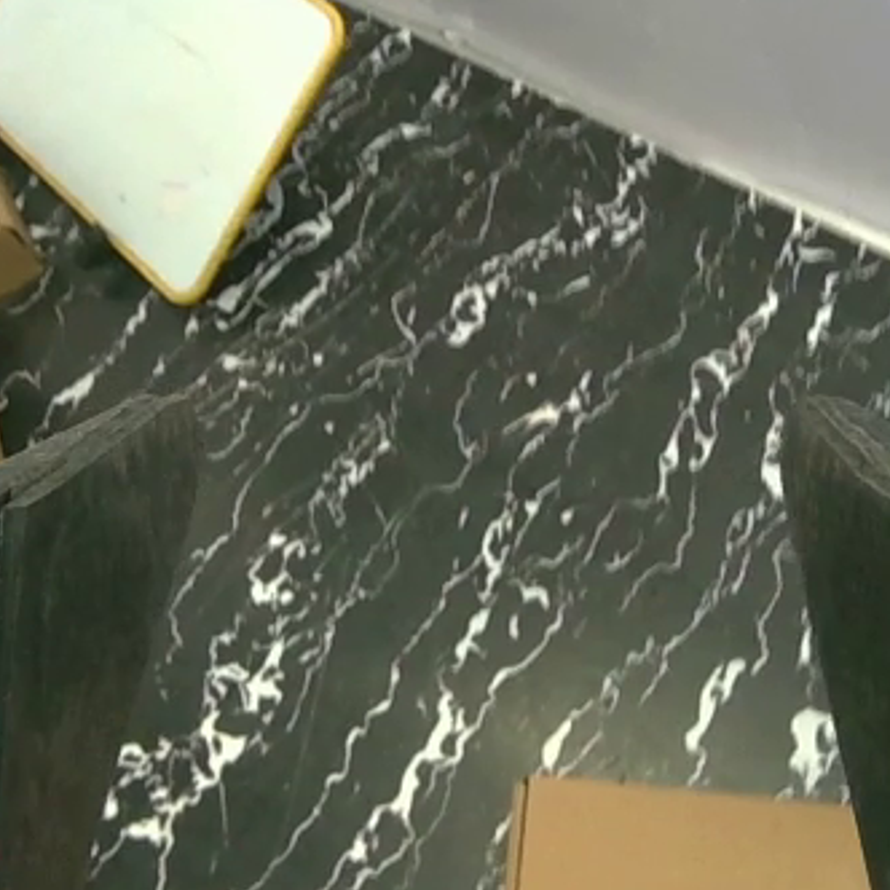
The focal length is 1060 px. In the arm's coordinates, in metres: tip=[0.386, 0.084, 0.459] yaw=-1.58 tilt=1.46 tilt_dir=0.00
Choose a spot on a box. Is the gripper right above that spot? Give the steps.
Box: at (601, 851)
Where the gripper would land: (587, 799)
Gap right in the picture ≈ 0.005 m
Gap up in the picture ≈ -0.021 m
Picture right, in the arm's axes = (cos(yaw), sin(yaw)) = (cos(-1.58), sin(-1.58)) = (-0.009, -1.000)
Picture up, in the arm's axes = (-sin(yaw), cos(yaw)) = (1.000, -0.009)
Move = gap right · picture right + gap up · picture up = 0.005 · (-0.009, -1.000) + (-0.021) · (1.000, -0.009) = (-0.021, -0.005) m
Goal = tip + move = (0.386, 0.084) + (-0.021, -0.005) = (0.365, 0.079) m
Length of the move = √((-0.021)² + (-0.005)²) = 0.022 m
Lined up (within 0.02 m)? 0.022 ≥ 0.02, so no
